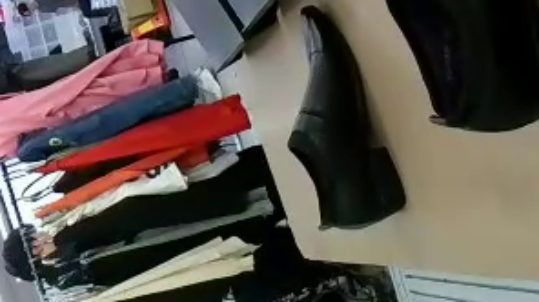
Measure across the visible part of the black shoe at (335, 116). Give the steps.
Physical size ~ 9.0 cm
Edges: (291, 133), (364, 106)
Apparent size = sqrt((364 - 291)**2 + (133 - 106)**2) = 78 px
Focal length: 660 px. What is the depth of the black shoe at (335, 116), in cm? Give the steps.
Depth = focal length * physical size / apparent size = 660 * 9.0 / 78 = 76.2 cm
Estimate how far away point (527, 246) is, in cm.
55.4
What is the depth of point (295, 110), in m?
1.005
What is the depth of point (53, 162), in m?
2.129
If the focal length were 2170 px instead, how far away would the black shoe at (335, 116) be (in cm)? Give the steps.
Depth = focal length * physical size / apparent size = 2170 * 9.0 / 78 = 250.4 cm
